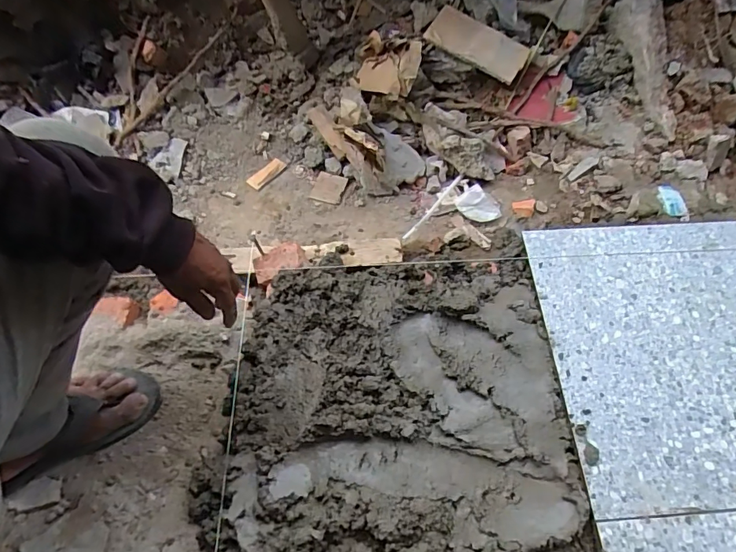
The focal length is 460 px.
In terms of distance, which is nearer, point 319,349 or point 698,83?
point 319,349

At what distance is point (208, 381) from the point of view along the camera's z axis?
2.147 ft

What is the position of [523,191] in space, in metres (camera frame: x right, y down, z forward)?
(0.313, -0.169, 0.901)

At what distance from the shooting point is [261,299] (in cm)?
70.0

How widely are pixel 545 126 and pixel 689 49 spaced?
1.162 feet

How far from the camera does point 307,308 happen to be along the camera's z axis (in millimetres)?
660

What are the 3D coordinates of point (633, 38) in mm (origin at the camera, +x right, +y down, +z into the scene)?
(529, -471, 888)

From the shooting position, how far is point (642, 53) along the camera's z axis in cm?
87.9

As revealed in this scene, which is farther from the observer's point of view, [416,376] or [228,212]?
[228,212]

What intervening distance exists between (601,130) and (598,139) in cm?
2.9

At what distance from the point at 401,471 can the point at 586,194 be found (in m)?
0.645

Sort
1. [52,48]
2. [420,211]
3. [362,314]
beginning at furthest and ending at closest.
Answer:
1. [52,48]
2. [420,211]
3. [362,314]

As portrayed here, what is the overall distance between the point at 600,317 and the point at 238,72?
0.980 meters

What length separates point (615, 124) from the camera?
2.998 feet

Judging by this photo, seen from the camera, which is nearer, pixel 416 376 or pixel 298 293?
pixel 416 376

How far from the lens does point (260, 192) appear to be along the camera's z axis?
3.137 feet

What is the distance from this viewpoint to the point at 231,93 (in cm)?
108.0

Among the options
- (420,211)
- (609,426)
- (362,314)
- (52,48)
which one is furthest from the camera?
(52,48)

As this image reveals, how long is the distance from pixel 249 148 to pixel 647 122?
2.706ft

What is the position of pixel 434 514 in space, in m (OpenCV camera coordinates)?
(0.074, 0.261, 0.493)

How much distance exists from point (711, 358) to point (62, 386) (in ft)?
2.601

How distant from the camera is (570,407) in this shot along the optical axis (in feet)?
1.784

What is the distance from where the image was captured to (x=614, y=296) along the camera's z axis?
623 millimetres
